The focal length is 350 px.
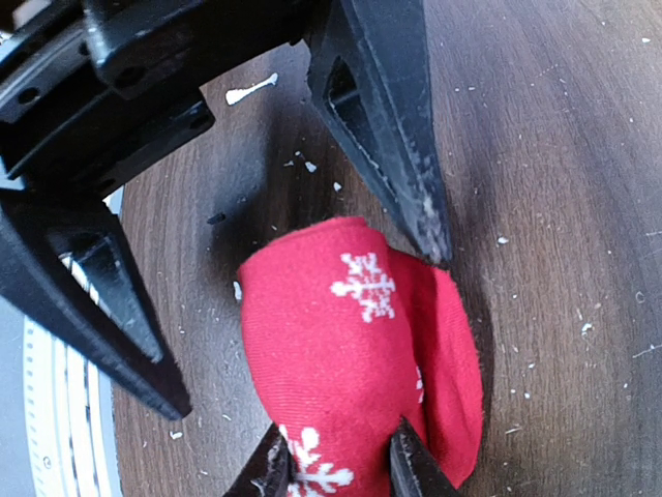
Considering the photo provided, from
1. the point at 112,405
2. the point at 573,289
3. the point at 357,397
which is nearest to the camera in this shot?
the point at 357,397

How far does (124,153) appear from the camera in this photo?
9.0cm

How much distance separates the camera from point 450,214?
10.6 cm

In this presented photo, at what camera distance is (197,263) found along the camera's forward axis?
141 millimetres

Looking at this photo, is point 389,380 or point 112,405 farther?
point 112,405

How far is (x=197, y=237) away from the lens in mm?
144

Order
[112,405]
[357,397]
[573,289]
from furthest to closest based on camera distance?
1. [112,405]
2. [573,289]
3. [357,397]

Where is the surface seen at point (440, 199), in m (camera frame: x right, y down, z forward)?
(0.025, -0.011, 0.081)

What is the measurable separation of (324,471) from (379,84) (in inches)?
3.17

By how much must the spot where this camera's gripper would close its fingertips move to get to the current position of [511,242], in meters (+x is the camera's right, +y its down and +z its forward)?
(0.051, -0.056, 0.005)

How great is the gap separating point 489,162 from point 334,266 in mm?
67

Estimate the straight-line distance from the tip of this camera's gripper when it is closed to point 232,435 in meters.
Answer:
0.051

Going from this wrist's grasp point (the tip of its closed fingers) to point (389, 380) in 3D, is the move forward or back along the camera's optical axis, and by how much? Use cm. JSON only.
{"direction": "back", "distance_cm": 2.4}

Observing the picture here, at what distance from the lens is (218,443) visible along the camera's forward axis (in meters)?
0.118

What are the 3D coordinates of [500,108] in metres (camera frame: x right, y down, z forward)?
(0.057, -0.047, 0.106)

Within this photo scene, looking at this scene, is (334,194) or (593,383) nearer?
(593,383)

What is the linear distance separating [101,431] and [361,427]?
17.1 centimetres

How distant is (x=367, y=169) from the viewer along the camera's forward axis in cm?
9.9

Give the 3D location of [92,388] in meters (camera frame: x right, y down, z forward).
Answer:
(-0.137, 0.080, 0.155)

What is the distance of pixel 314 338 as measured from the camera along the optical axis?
69 mm

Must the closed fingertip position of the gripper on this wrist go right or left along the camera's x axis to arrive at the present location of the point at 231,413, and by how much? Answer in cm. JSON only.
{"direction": "left", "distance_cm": 4.1}

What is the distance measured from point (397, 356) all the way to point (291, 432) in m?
0.028

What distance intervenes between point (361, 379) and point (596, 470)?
83 mm

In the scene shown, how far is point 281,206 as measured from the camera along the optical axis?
0.130m

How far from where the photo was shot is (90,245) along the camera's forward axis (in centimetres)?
9.1

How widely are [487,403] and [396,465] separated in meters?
0.037

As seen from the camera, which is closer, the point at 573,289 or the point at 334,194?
the point at 573,289
